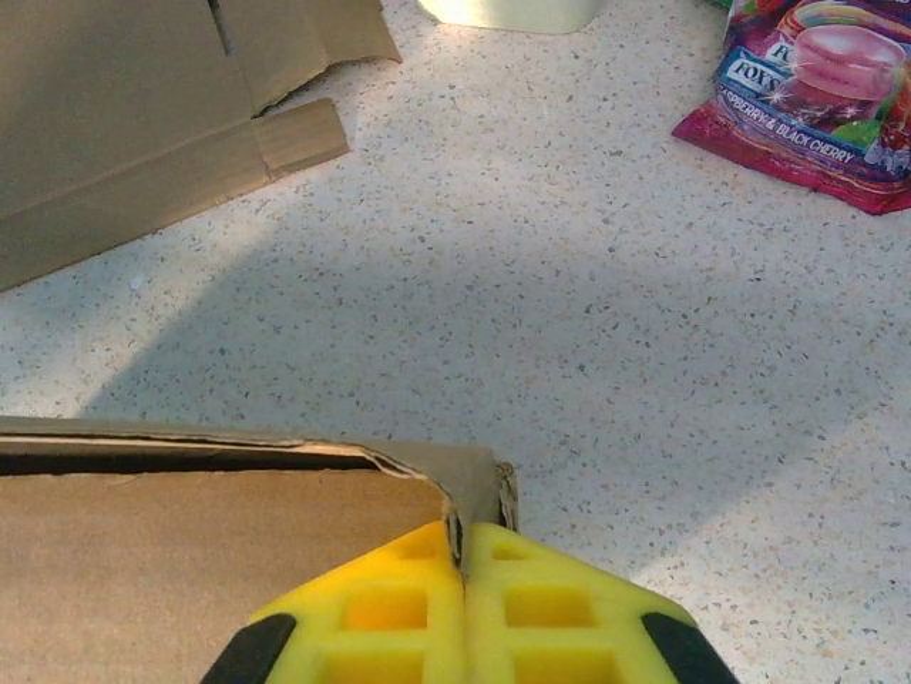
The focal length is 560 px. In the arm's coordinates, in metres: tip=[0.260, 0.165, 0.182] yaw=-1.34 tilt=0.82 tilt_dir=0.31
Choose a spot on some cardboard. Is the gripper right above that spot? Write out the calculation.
Cardboard: at (153, 602)
Where the gripper would land: (499, 554)
Offset right in the picture ≈ -0.114 m
Offset up in the picture ≈ -0.014 m
Picture right, in the arm's axes = (cos(yaw), sin(yaw)) = (cos(-1.34), sin(-1.34)) = (0.229, -0.973)
Picture up, in the arm's axes = (-sin(yaw), cos(yaw)) = (0.973, 0.229)
Move = offset right · picture right + offset up · picture up = -0.114 · (0.229, -0.973) + (-0.014) · (0.973, 0.229) = (-0.040, 0.108) m
Target = tip + move = (0.260, 0.165) + (-0.040, 0.108) = (0.220, 0.273) m
Length of the move = √((-0.040)² + 0.108²) = 0.115 m
Lined up (within 0.02 m)? 0.115 ≥ 0.02, so no
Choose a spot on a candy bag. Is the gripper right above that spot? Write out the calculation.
Candy bag: at (807, 110)
Where the gripper would land: (499, 554)
Offset right in the picture ≈ 0.160 m
Offset up in the picture ≈ 0.201 m
Picture right, in the arm's axes = (cos(yaw), sin(yaw)) = (cos(-1.34), sin(-1.34)) = (0.229, -0.973)
Picture up, in the arm's axes = (-sin(yaw), cos(yaw)) = (0.973, 0.229)
Move = offset right · picture right + offset up · picture up = 0.160 · (0.229, -0.973) + 0.201 · (0.973, 0.229) = (0.232, -0.110) m
Target = tip + move = (0.260, 0.165) + (0.232, -0.110) = (0.492, 0.055) m
Length of the move = √(0.232² + (-0.110)²) = 0.257 m
Lined up (within 0.02 m)? 0.257 ≥ 0.02, so no
